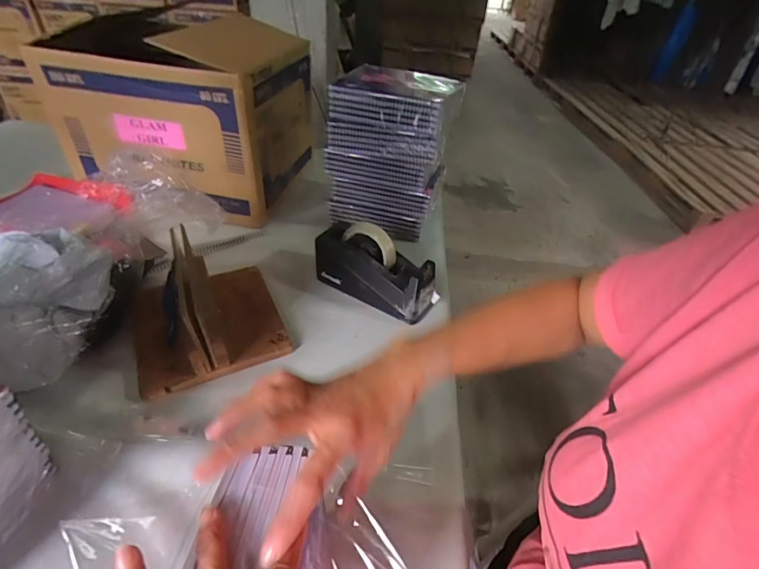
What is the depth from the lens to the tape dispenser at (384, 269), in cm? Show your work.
Edge pixels: (316, 238), (439, 297)
Real span parallel to the image plane ≈ 22.6 cm
Span in the image = √((439 − 316)² + (297 − 238)²) = 136 px
Focal length ≈ 420 px
Depth = focal length × real span ÷ span in the image = 420 × 22.6 ÷ 136 = 69.8 cm
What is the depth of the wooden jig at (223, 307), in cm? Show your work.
Edge pixels: (138, 393), (292, 340)
Real span parallel to the image plane ≈ 24.4 cm
Span in the image = √((292 − 138)² + (393 − 340)²) = 163 px
Depth = focal length × real span ÷ span in the image = 420 × 24.4 ÷ 163 = 62.9 cm
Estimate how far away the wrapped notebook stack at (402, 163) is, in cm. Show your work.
Edge pixels: (395, 69), (395, 239)
Real span parallel to the image plane ≈ 32.7 cm
Span in the image = 239 − 69 = 170 px
Depth = focal length × real span ÷ span in the image = 420 × 32.7 ÷ 170 = 80.8 cm
